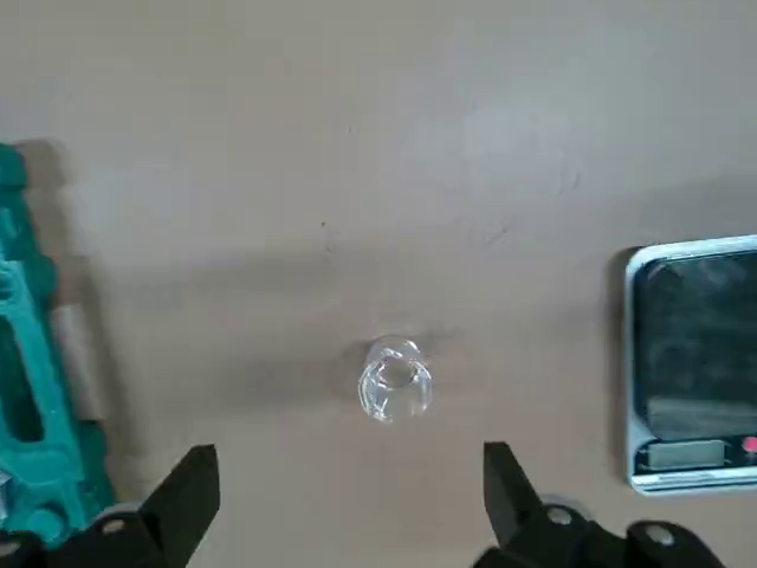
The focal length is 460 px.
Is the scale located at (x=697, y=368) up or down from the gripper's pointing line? You'd move down.
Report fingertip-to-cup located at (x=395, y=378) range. The gap is 21.2 cm.
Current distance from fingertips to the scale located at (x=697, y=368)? 30.4 cm, roughly.
